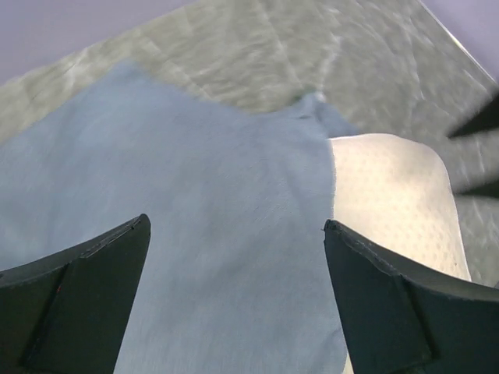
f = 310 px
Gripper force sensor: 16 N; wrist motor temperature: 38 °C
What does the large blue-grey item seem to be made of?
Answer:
Fabric
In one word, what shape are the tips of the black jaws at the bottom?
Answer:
Pointed
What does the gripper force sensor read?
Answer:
The gripper force sensor reads 16 N.
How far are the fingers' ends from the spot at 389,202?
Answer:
32.7 centimeters
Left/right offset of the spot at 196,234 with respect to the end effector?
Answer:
5.2 centimeters to the left
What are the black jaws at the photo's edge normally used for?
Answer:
Gripping objects
